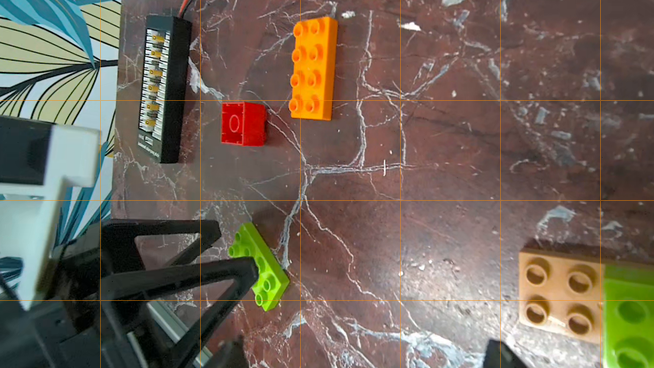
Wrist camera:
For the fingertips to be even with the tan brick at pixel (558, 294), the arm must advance 5 cm.
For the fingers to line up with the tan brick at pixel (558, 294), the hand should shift 8 cm to the right.
